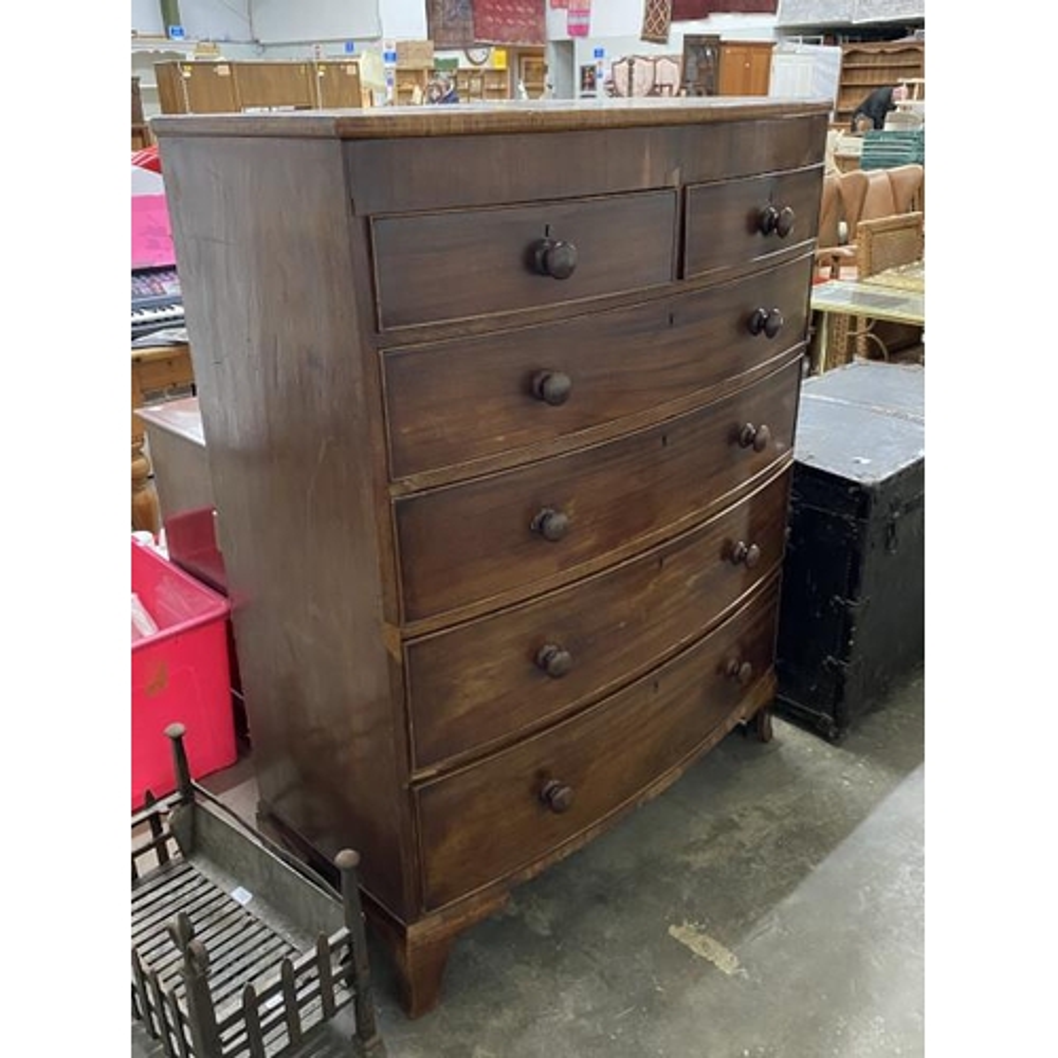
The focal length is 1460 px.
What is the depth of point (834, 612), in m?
2.994
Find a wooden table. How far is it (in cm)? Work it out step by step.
Position in the image: (151, 390)
Edges: (136, 527), (163, 345)
Size in the image = √((163 − 136)² + (527 − 345)²) = 184 px
Physical size ≈ 45.8 cm
Distance from the camera = focal length × physical size ÷ size in the image = 1460 × 45.8 ÷ 184 = 363.4 cm
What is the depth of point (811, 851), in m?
2.745
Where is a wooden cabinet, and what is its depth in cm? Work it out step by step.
Position in the image: (494, 468)
Edges: (436, 1001), (532, 113)
Size in the image = √((532 − 436)² + (1001 − 113)²) = 893 px
Physical size ≈ 135.9 cm
Distance from the camera = focal length × physical size ÷ size in the image = 1460 × 135.9 ÷ 893 = 222.2 cm
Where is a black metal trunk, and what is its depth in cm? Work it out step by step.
Position in the image: (853, 544)
Edges: (832, 739), (870, 362)
Size in the image = √((870 − 832)² + (739 − 362)²) = 379 px
Physical size ≈ 78.4 cm
Distance from the camera = focal length × physical size ÷ size in the image = 1460 × 78.4 ÷ 379 = 302.0 cm
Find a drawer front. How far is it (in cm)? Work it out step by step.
Position in the image: (582, 371)
Edges: (388, 426), (807, 303)
Size in the image = √((807 − 388)² + (426 − 303)²) = 437 px
Physical size ≈ 64.2 cm
Distance from the camera = focal length × physical size ÷ size in the image = 1460 × 64.2 ÷ 437 = 214.5 cm
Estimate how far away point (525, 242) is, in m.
2.035
